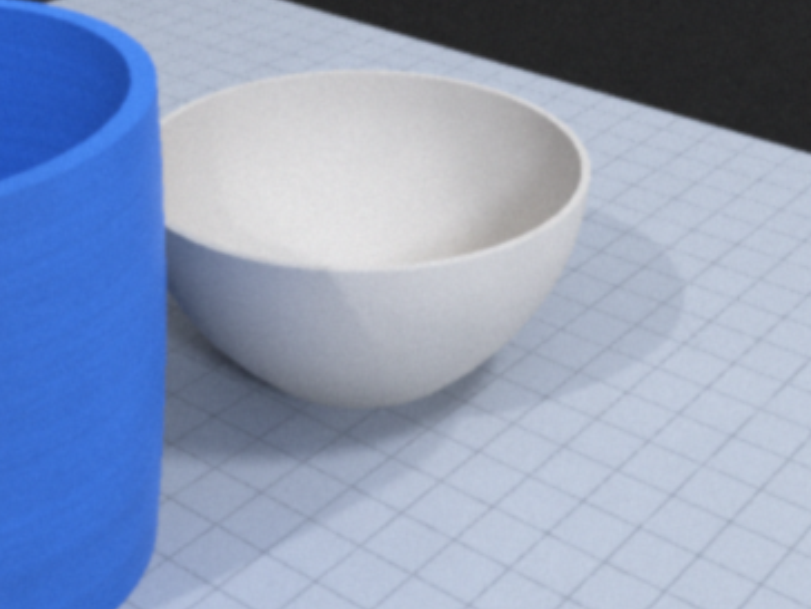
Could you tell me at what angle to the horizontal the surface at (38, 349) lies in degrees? 87 degrees
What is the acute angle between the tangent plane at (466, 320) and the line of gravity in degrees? 16 degrees
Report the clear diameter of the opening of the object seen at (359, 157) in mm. 80 millimetres
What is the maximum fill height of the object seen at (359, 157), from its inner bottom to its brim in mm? 37 millimetres
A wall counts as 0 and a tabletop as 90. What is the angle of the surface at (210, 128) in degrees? 7 degrees
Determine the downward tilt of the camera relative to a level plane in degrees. 31 degrees
